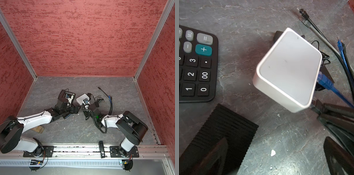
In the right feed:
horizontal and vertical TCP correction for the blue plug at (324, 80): Right: 74 mm and up: 30 mm.
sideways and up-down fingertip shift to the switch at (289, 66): Right: 18 mm and up: 55 mm.
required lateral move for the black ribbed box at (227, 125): Left.
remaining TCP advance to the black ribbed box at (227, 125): 37 mm.
